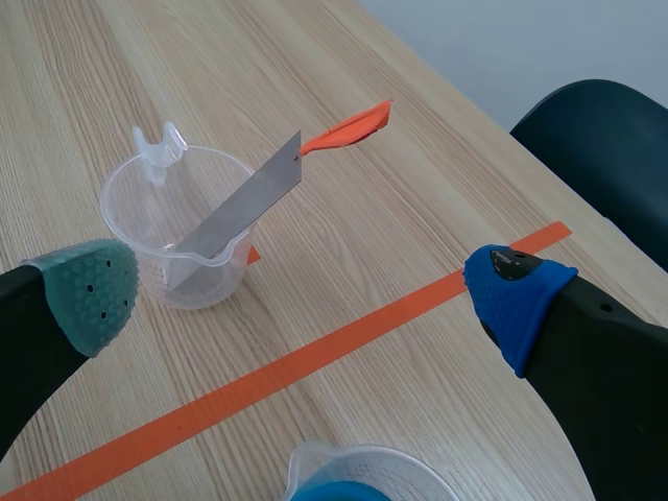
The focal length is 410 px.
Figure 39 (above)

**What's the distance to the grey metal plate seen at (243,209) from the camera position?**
About 0.256 m

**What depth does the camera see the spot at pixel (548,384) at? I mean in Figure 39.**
About 0.085 m

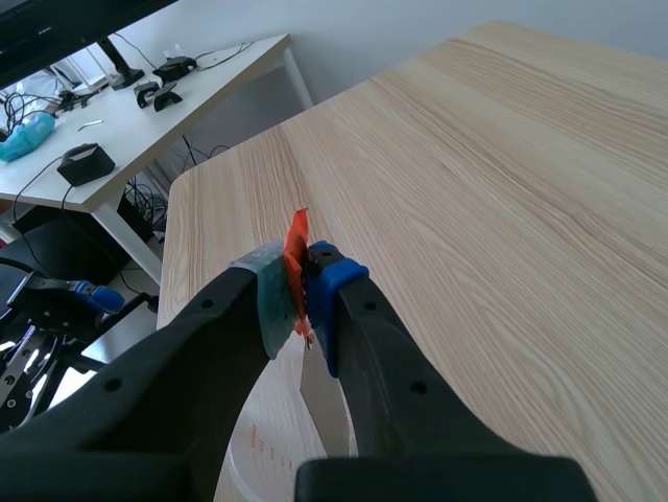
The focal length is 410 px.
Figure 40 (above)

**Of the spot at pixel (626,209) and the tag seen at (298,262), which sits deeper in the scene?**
The spot at pixel (626,209)

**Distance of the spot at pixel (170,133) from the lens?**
About 0.848 m

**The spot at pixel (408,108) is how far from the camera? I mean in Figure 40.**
About 0.546 m

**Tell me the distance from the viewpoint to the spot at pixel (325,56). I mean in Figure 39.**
About 0.549 m

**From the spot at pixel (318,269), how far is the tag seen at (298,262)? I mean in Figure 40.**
About 0.010 m

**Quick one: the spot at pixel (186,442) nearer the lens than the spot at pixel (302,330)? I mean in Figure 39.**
Yes

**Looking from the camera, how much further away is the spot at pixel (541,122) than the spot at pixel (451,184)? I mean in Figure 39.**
About 0.133 m

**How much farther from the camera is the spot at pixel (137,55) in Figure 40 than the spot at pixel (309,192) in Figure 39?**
1.042 m

